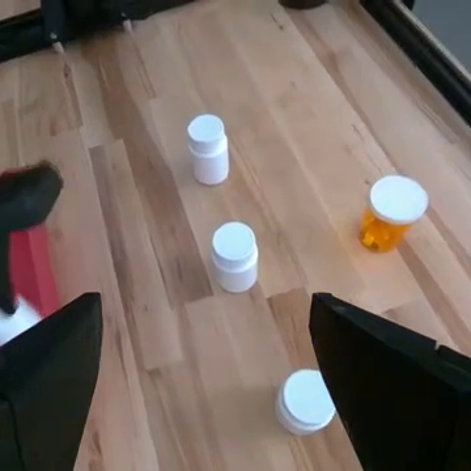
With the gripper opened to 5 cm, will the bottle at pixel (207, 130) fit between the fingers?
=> yes
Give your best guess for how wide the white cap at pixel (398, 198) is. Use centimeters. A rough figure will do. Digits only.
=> 5
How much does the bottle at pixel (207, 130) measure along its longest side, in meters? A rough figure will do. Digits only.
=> 0.08
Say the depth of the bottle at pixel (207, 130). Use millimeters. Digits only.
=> 415
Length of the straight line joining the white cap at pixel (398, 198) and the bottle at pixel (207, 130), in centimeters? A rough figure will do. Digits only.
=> 18
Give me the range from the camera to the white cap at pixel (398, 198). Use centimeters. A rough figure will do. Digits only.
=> 35
